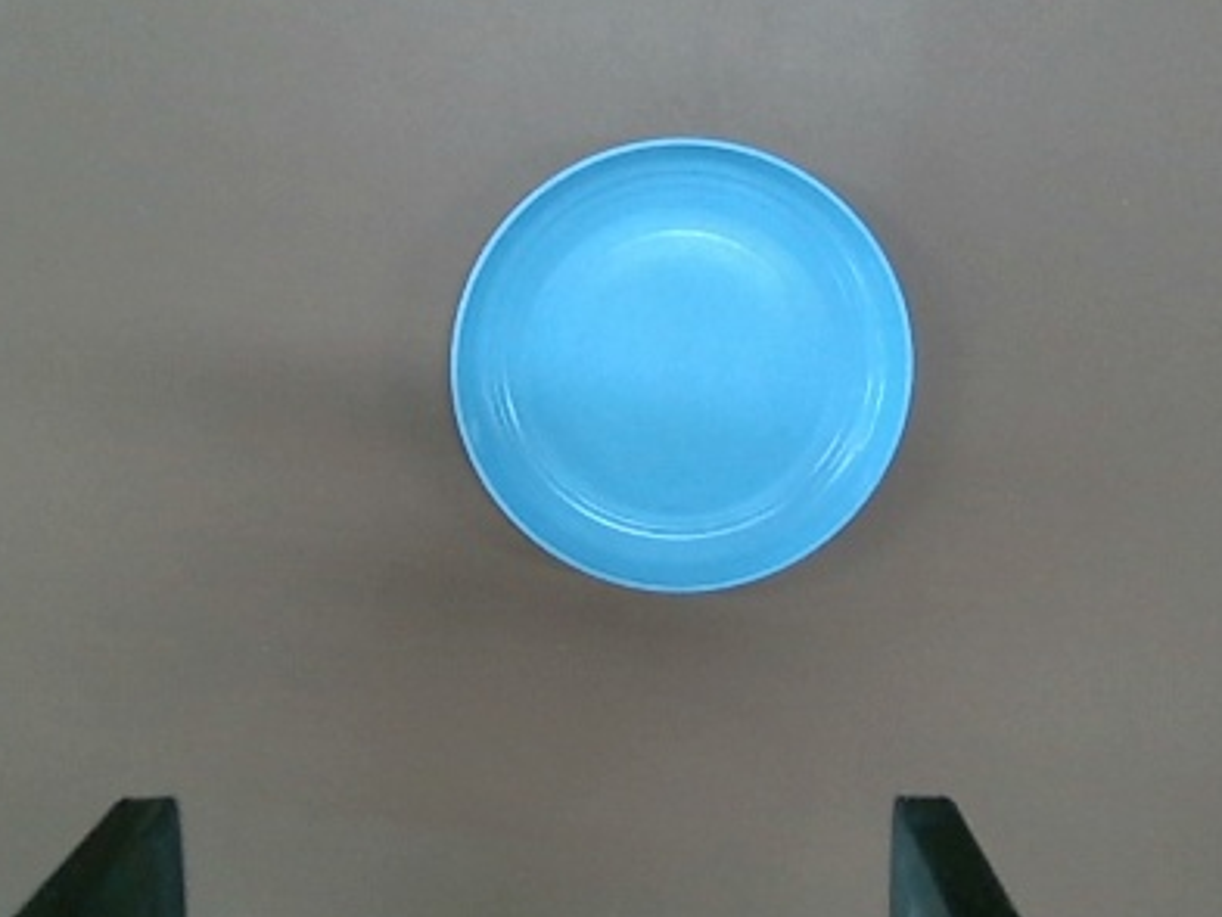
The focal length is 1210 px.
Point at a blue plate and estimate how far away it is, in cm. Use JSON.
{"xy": [679, 324], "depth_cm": 52.9}
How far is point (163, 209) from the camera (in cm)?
52.5
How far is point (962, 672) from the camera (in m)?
0.565
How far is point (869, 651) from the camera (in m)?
0.563
